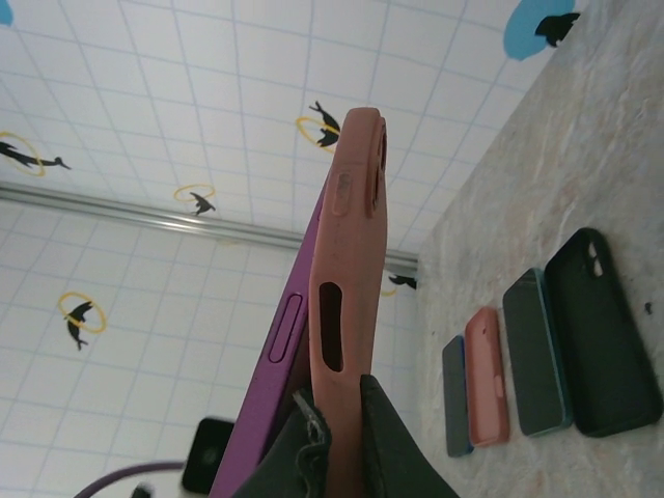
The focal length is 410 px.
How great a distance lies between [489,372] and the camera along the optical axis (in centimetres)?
45.2

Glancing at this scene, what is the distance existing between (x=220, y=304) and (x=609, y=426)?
0.719 meters

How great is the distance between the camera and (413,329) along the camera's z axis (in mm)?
879

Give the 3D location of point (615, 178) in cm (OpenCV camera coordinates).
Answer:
(21.9, -5.5, 31.5)

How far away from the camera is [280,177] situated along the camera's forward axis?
0.749m

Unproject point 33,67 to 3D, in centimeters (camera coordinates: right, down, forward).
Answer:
(-44.4, -26.7, 59.0)

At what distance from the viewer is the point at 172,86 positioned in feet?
1.930

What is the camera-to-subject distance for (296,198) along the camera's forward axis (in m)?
0.800

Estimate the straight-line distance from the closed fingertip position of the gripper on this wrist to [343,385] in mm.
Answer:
12

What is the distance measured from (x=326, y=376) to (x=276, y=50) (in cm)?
51.9

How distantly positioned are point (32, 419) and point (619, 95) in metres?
0.961

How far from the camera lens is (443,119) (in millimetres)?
577

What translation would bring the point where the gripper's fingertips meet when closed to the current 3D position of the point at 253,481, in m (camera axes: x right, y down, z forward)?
(-0.013, -0.003, -0.040)

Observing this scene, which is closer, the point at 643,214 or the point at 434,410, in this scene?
the point at 643,214

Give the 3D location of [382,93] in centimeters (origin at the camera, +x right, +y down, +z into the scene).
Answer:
(6.3, -21.3, 55.3)

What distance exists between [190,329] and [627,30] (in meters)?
0.800

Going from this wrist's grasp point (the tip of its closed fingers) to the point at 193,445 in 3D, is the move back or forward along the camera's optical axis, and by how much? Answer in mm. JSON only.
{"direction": "forward", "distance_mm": 136}

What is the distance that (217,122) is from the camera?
0.644 m

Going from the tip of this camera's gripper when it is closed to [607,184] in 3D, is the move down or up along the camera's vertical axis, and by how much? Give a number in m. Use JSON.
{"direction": "up", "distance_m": 0.087}

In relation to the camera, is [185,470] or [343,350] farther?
[185,470]

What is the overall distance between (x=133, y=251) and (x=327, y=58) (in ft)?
2.002

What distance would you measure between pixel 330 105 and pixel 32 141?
574 millimetres

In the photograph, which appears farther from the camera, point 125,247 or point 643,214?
point 125,247

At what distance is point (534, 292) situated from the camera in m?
0.384

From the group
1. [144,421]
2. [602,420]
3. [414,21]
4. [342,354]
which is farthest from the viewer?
[144,421]

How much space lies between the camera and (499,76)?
0.503 m

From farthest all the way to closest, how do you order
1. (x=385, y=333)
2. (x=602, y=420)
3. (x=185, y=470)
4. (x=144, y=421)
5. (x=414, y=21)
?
(x=385, y=333) → (x=144, y=421) → (x=414, y=21) → (x=602, y=420) → (x=185, y=470)
